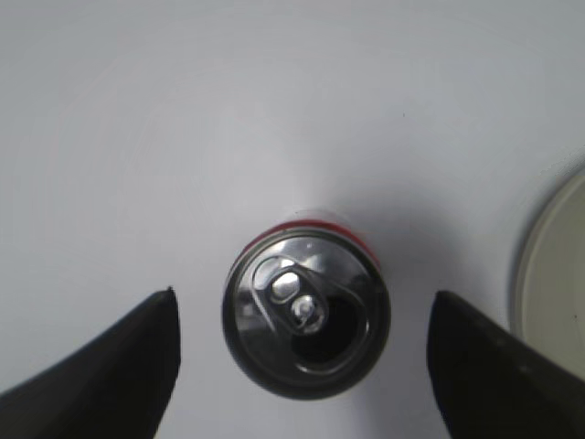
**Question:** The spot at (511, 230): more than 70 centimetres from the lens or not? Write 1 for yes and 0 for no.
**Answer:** 0

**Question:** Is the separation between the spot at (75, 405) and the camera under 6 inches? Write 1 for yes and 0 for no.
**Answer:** 1

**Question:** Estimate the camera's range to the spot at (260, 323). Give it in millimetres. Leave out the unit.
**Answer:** 141

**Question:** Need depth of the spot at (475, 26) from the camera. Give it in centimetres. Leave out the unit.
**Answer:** 27.4

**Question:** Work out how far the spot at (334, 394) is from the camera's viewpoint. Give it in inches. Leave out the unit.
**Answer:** 5.6

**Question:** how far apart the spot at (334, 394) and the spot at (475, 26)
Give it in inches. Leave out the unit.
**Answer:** 9.3

